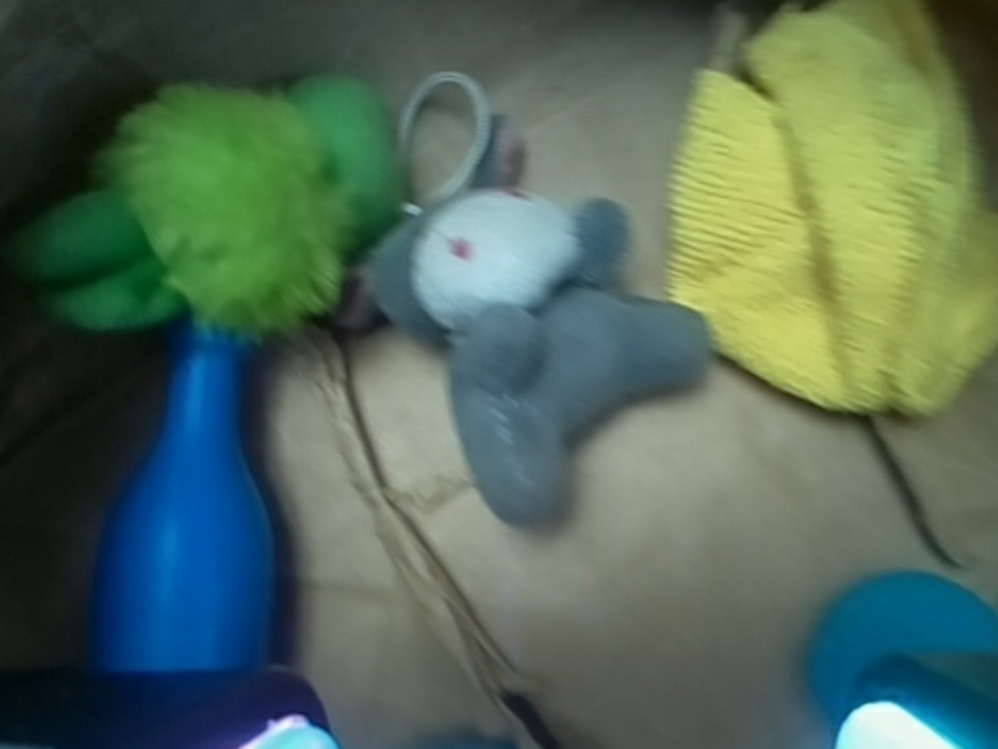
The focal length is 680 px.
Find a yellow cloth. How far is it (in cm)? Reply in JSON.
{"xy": [839, 252], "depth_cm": 12.7}
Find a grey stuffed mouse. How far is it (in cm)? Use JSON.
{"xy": [500, 277], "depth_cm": 11.8}
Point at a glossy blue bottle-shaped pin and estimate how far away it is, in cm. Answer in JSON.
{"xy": [185, 563], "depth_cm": 12.2}
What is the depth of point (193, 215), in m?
0.11
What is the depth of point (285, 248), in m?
0.12
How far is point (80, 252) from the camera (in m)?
0.10
